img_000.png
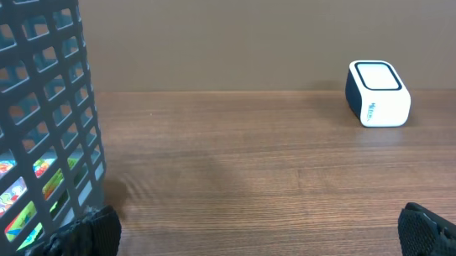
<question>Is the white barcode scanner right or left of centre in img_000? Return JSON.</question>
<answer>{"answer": "right"}</answer>
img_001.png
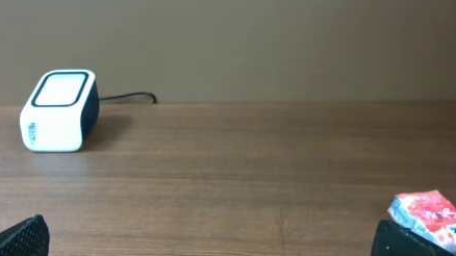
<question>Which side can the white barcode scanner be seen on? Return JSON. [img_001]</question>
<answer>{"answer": "left"}</answer>
